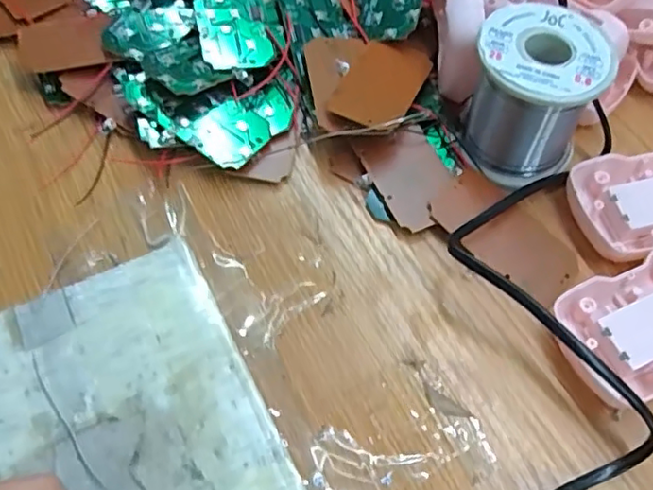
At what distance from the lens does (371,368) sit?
0.846 ft

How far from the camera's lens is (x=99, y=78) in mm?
327

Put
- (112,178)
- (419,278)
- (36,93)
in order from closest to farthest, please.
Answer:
(419,278) < (112,178) < (36,93)

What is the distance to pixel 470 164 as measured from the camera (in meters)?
0.31

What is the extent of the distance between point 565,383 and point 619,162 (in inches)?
4.64

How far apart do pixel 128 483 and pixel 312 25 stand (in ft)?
0.82

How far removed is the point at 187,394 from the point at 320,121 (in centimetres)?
14.5

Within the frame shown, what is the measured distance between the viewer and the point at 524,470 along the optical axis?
0.23 m

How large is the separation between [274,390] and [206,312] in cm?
4.6

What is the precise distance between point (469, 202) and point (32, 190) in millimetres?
213

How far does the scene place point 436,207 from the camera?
290 millimetres

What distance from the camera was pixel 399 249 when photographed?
11.33 inches

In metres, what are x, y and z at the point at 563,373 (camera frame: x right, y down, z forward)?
(0.104, 0.056, 0.257)

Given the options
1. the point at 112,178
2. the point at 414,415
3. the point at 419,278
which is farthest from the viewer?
the point at 112,178

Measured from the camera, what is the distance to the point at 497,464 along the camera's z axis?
236 mm

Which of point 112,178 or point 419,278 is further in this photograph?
point 112,178

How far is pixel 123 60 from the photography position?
12.81 inches

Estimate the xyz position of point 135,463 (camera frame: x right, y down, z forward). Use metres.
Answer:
(-0.072, 0.083, 0.233)

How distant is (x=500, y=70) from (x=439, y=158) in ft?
0.19

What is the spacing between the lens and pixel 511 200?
284 millimetres

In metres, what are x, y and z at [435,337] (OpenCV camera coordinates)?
(0.048, 0.041, 0.265)

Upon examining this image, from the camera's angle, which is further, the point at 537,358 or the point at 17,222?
the point at 17,222

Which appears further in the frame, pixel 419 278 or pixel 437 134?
pixel 437 134
